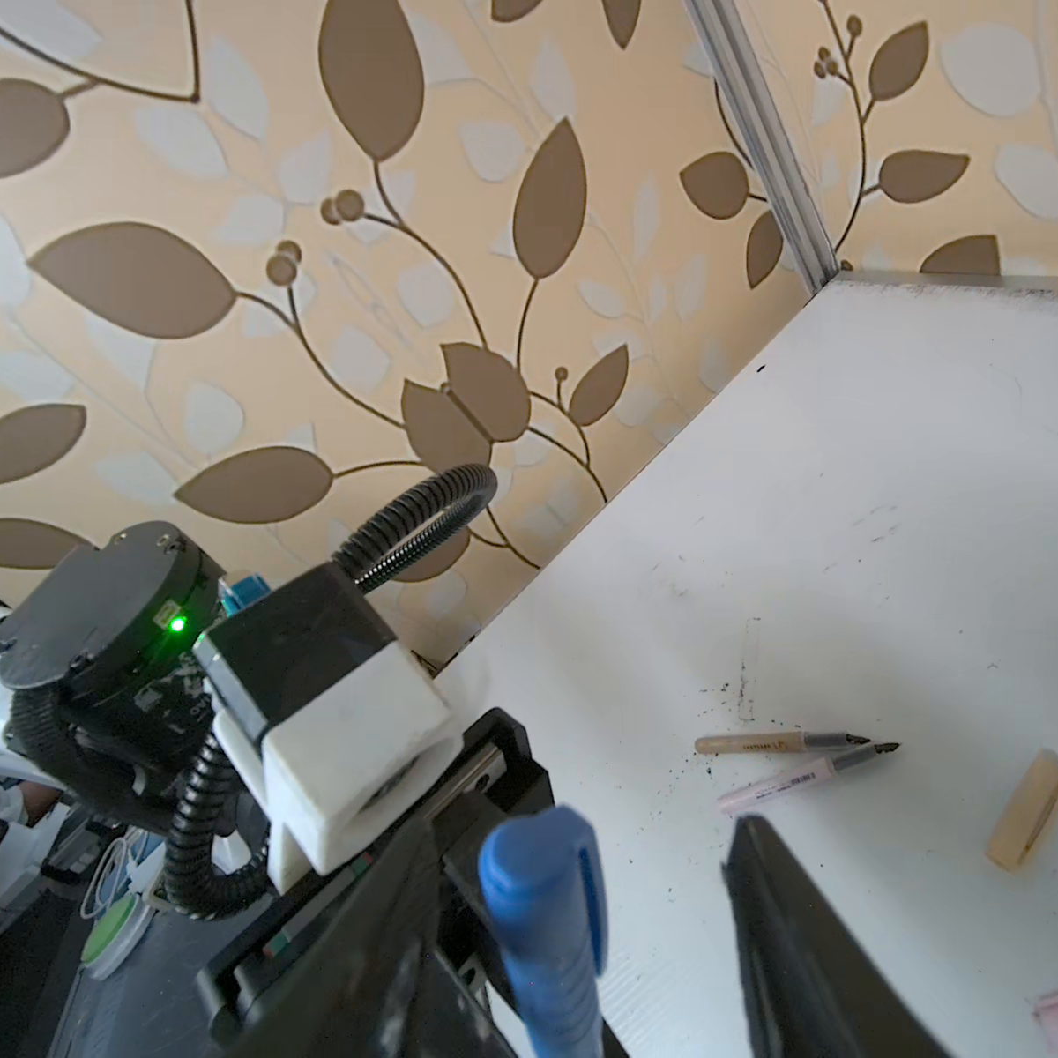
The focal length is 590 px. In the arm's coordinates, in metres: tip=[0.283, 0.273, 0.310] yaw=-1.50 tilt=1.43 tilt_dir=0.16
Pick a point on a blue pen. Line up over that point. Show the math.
Blue pen: at (542, 879)
Going straight down, the gripper lands: below the image
Offset right in the image: about 0.007 m
Offset up in the image: about -0.013 m (as if seen from straight overhead; perspective puts the point's pixel above the landing spot)
Image right, in the arm's axes = (cos(yaw), sin(yaw)) = (cos(-1.50), sin(-1.50)) = (0.071, -0.997)
Image up, in the arm's axes = (-sin(yaw), cos(yaw)) = (0.997, 0.071)
Move = offset right * image right + offset up * image up = 0.007 * (0.071, -0.997) + (-0.013) * (0.997, 0.071) = (-0.012, -0.008) m
Target = tip + move = (0.283, 0.273) + (-0.012, -0.008) = (0.271, 0.265) m
Distance to move = sqrt((-0.012)^2 + (-0.008)^2) = 0.014 m
Lined up to begin with (within 0.02 m)? 0.014 < 0.02, so yes
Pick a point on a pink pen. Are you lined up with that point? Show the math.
Pink pen: at (813, 773)
Going straight down, the gripper lands: below the image
Offset right in the image: about -0.014 m
Offset up in the image: about 0.163 m
Image right, in the arm's axes = (cos(yaw), sin(yaw)) = (cos(-1.50), sin(-1.50)) = (0.071, -0.997)
Image up, in the arm's axes = (-sin(yaw), cos(yaw)) = (0.997, 0.071)
Move = offset right * image right + offset up * image up = -0.014 * (0.071, -0.997) + 0.163 * (0.997, 0.071) = (0.162, 0.026) m
Target = tip + move = (0.283, 0.273) + (0.162, 0.026) = (0.445, 0.299) m
Distance to move = sqrt(0.162^2 + 0.026^2) = 0.164 m
Lined up (within 0.02 m)? 0.164 >= 0.02, so no
